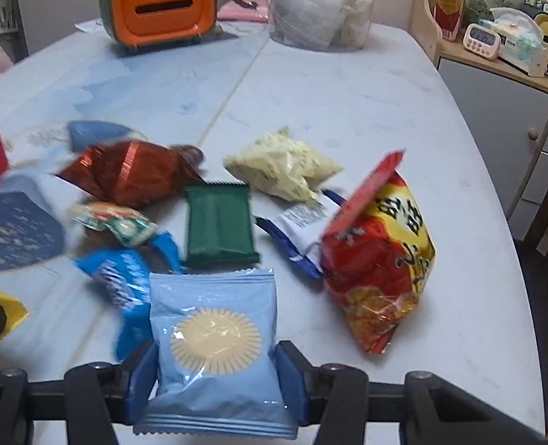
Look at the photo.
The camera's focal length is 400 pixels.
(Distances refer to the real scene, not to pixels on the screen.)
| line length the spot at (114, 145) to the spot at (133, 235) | 0.077 m |
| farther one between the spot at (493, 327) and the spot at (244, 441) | The spot at (493, 327) |
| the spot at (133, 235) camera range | 0.247 m |
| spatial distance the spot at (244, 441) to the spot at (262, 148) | 0.216 m |
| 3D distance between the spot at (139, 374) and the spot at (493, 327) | 0.241 m |
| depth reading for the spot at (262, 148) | 0.315 m |
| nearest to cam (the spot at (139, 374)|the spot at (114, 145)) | The spot at (139, 374) |
